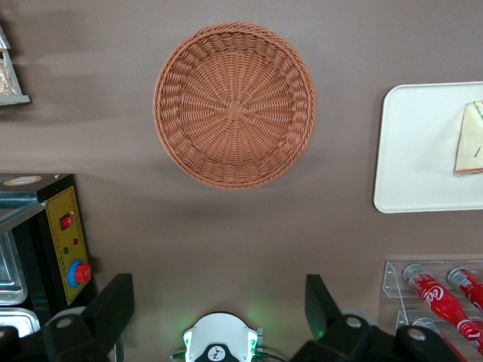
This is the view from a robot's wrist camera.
The forward distance from the fingertips along the gripper's pointing direction to the basket at <234, 103> is 43 centimeters.
